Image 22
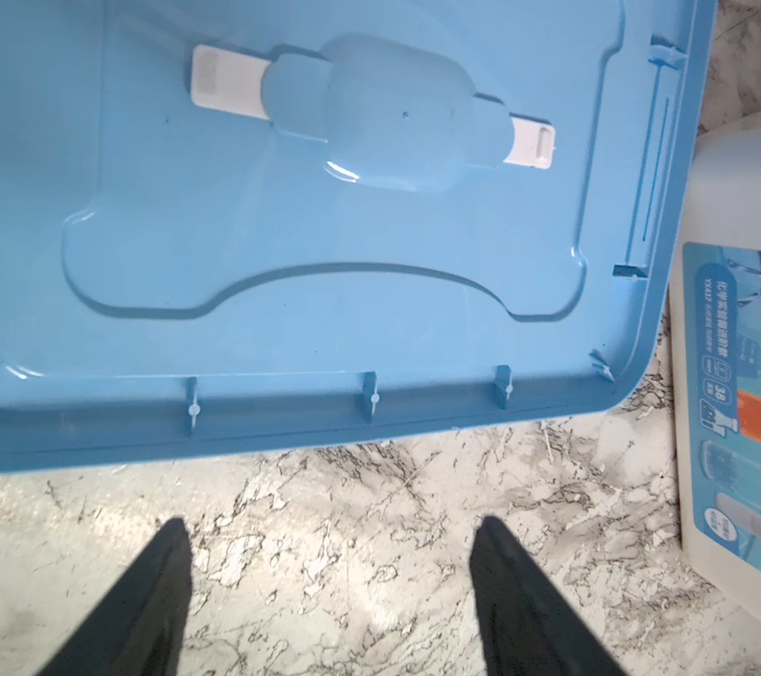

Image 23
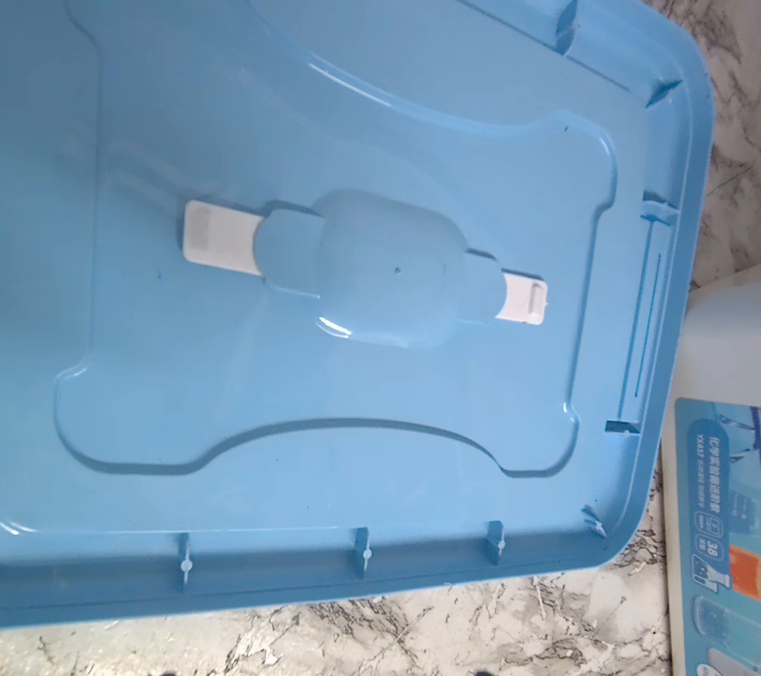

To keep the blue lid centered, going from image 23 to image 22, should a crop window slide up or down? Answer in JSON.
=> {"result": "up"}
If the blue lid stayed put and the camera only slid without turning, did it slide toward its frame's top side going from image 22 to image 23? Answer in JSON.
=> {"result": "yes"}
